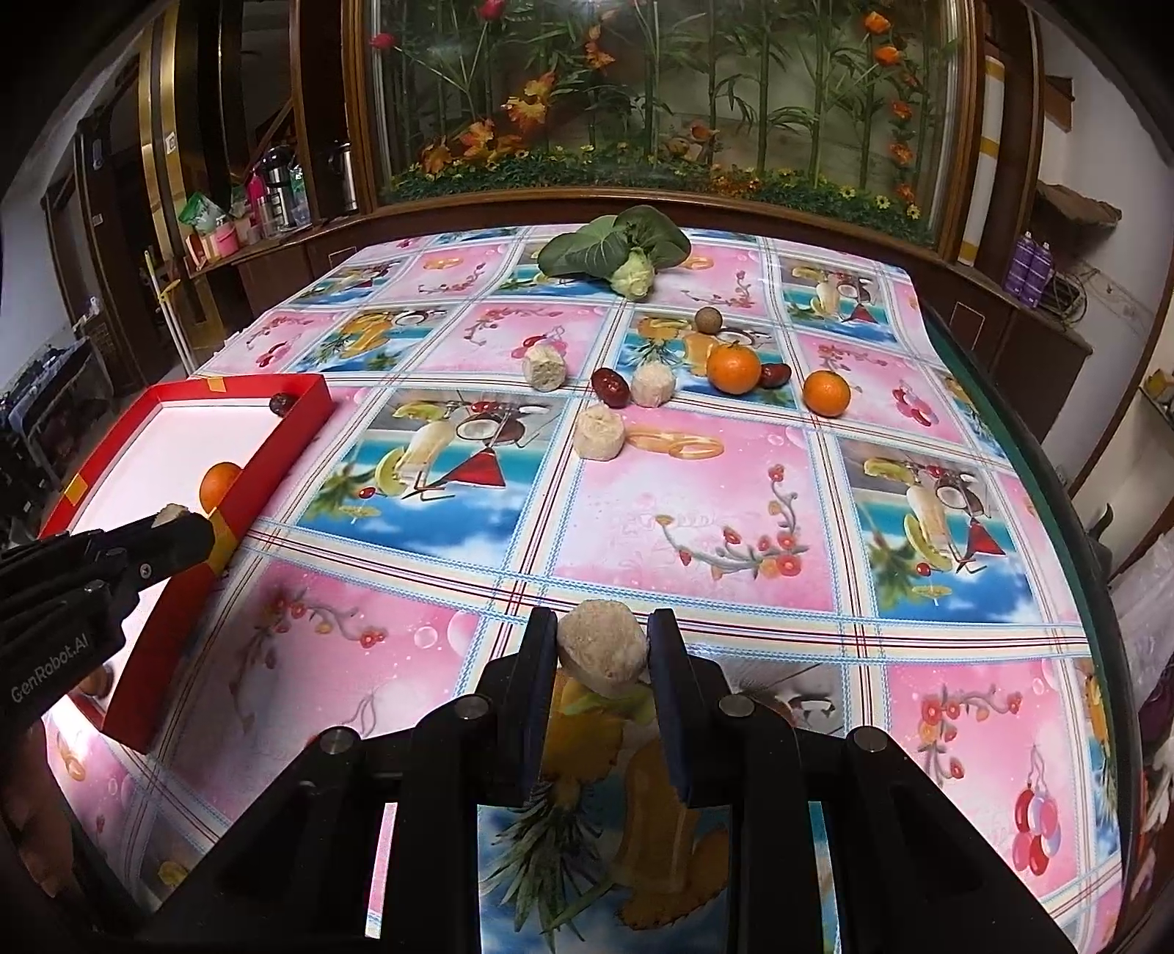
<question>On the image's horizontal axis, does the patterned cloth at [866, 564] fall left or right of the beige chunk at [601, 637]?</question>
<answer>Right.</answer>
<question>With the gripper camera view in mind, would the beige chunk be narrower than 4.6 centimetres? (Y/N)</question>
<answer>Y.</answer>
<question>Thinking about the beige chunk, would the patterned cloth at [866, 564] need to go farther away from the camera or closer to the camera to end up in the same spot?</question>
<answer>Closer.</answer>
